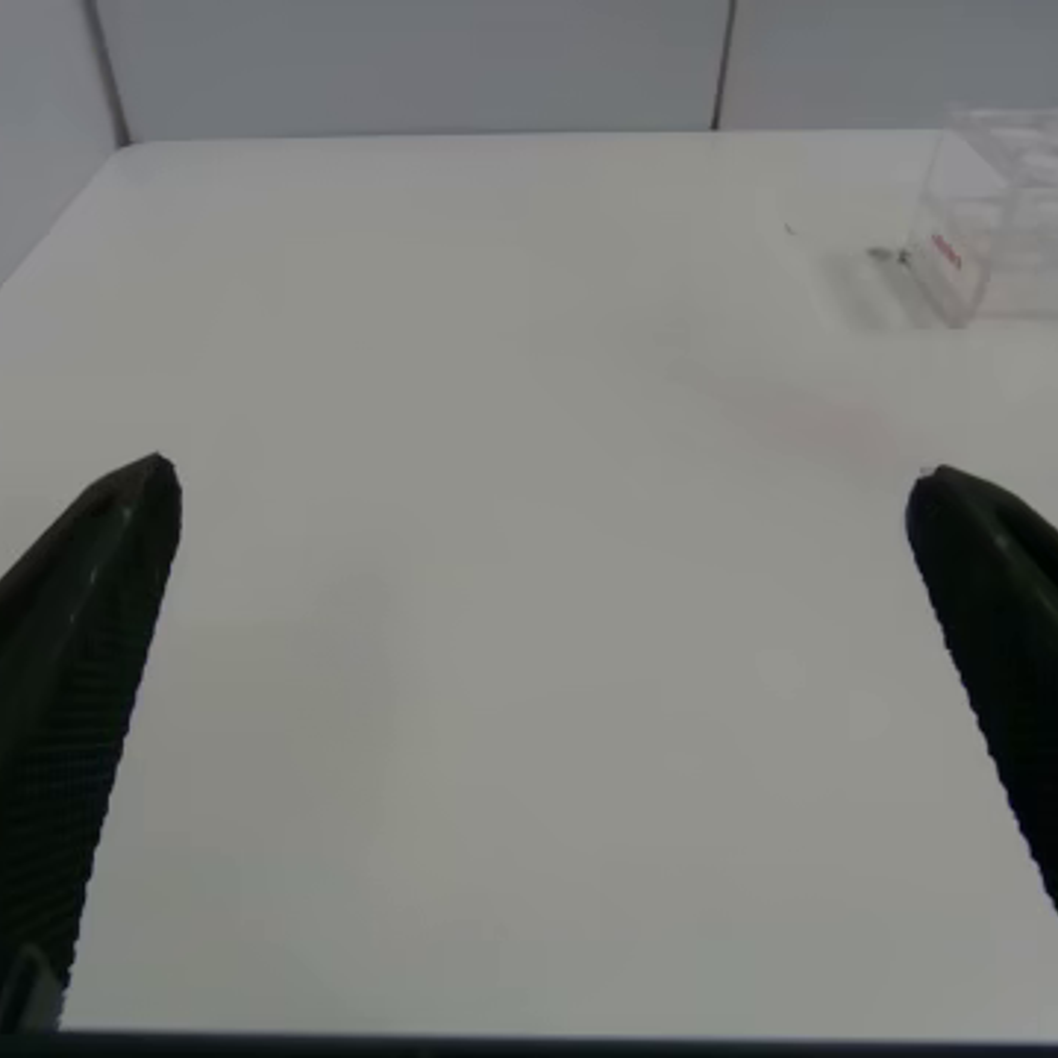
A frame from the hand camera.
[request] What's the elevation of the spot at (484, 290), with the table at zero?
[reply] 0 mm.
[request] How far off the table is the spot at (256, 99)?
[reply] 25 mm.
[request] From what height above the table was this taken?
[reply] 234 mm.
